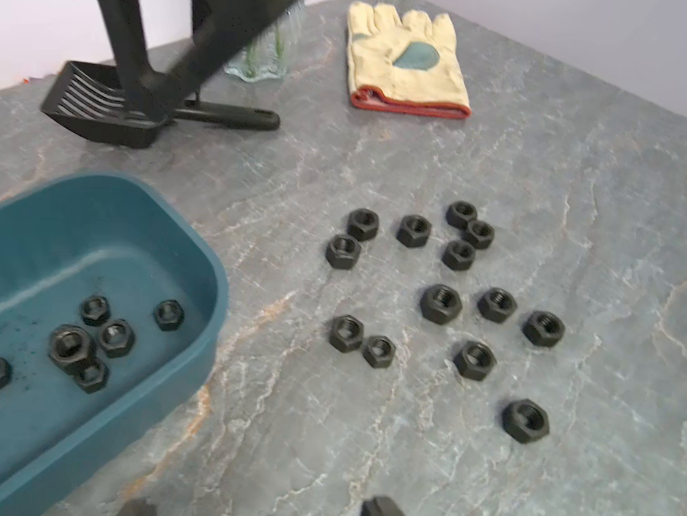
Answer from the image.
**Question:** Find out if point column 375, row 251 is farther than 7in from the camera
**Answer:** Yes

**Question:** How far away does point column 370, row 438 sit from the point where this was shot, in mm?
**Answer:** About 248mm

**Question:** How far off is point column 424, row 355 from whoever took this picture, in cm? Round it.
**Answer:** About 29cm

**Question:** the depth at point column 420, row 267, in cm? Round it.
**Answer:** About 34cm

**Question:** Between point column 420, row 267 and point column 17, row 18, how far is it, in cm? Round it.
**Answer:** About 50cm

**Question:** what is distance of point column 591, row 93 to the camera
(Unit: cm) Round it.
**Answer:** About 57cm

